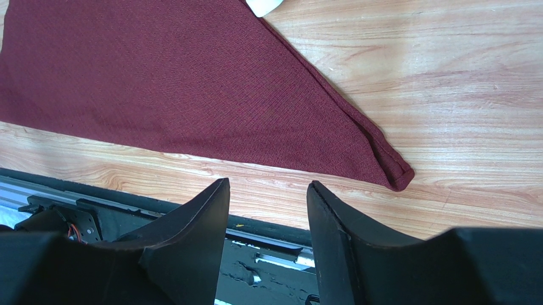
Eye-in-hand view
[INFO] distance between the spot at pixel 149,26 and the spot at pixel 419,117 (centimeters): 28.0
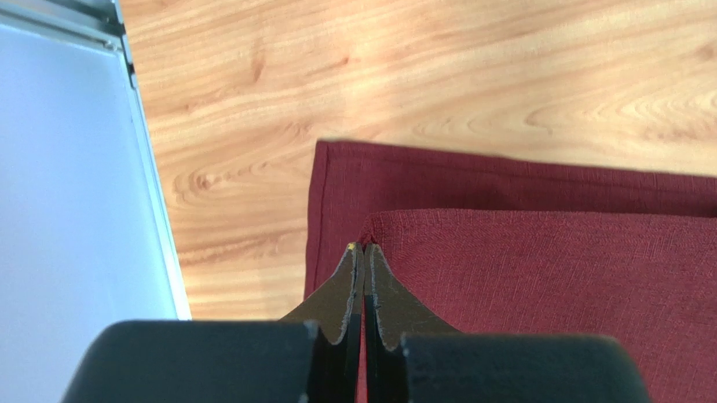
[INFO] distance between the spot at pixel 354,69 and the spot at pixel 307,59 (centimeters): 3.1
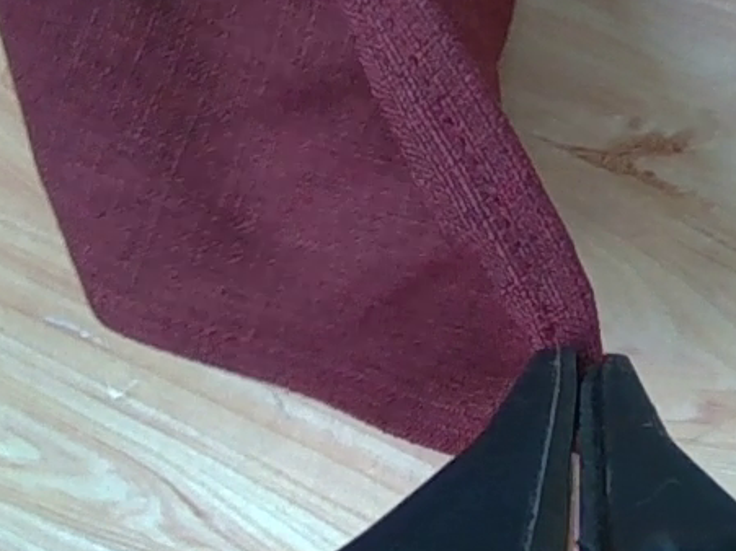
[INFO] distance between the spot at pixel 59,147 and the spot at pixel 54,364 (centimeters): 6.1
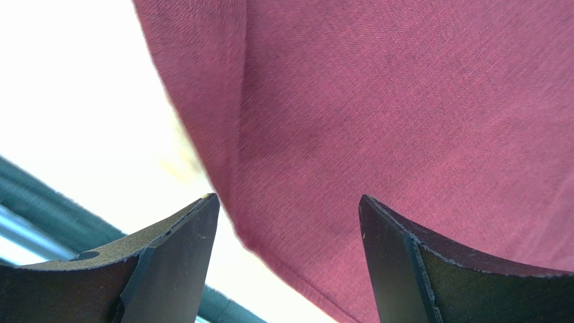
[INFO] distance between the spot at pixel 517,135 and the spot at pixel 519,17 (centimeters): 8.9
